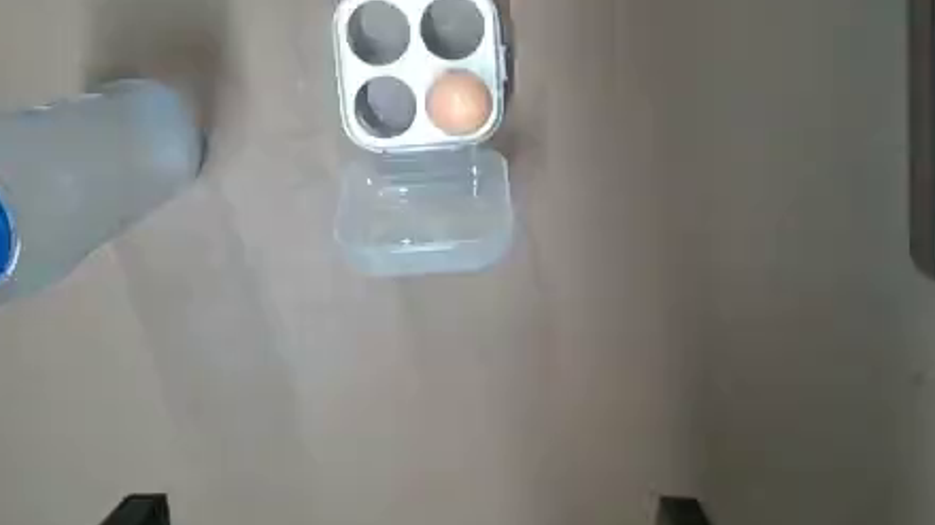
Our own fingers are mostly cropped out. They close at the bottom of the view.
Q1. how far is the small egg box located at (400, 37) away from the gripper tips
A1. 41.4 centimeters

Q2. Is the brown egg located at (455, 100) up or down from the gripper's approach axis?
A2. up

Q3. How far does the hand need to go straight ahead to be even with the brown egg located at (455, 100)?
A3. 36.4 centimeters

